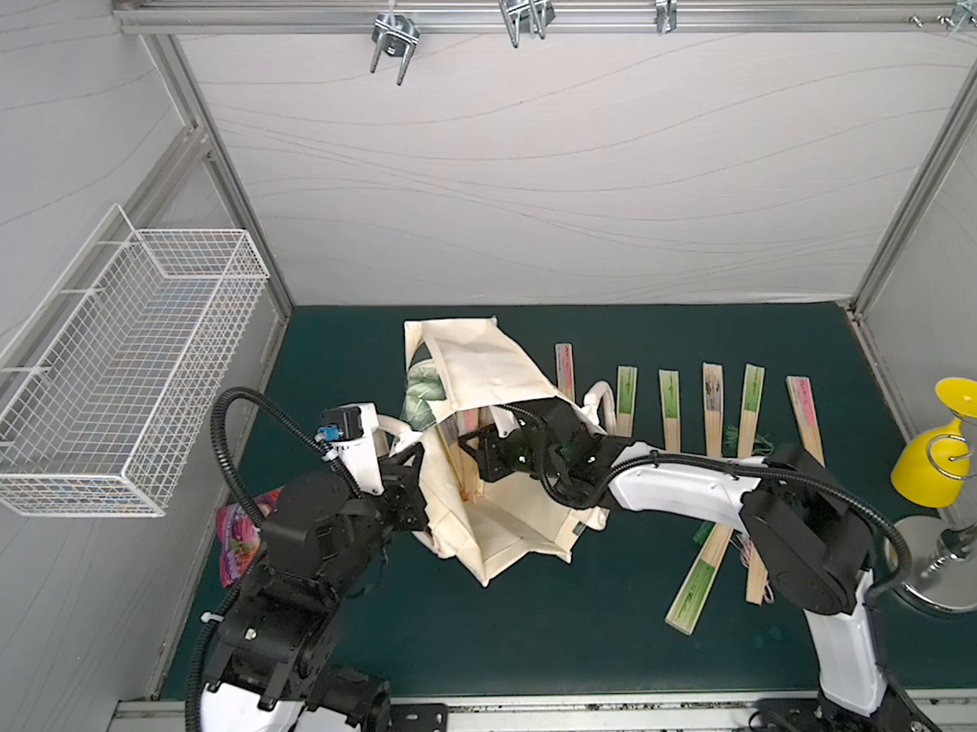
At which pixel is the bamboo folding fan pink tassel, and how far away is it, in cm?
(711, 375), 112.5 cm
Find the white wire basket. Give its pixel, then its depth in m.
(110, 401), 0.700 m
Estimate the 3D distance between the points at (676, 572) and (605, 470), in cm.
30.4
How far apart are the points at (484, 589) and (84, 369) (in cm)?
51.9
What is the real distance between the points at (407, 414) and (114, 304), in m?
0.401
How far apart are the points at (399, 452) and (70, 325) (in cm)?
39.2
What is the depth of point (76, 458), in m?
0.649
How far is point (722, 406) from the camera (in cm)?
108.0
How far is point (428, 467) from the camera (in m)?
0.713
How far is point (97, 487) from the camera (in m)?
0.560
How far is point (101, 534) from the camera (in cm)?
74.4
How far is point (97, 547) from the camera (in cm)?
73.9
